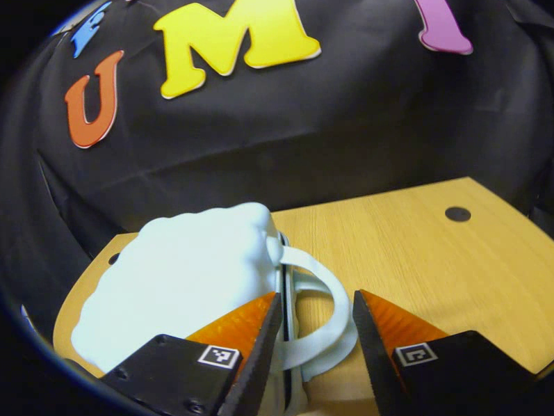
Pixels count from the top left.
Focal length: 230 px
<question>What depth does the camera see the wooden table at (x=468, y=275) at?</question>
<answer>21 cm</answer>
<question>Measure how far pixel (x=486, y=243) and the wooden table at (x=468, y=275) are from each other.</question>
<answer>9 cm</answer>
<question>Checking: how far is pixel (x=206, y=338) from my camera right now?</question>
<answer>9 cm</answer>
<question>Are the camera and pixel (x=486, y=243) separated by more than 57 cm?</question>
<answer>no</answer>
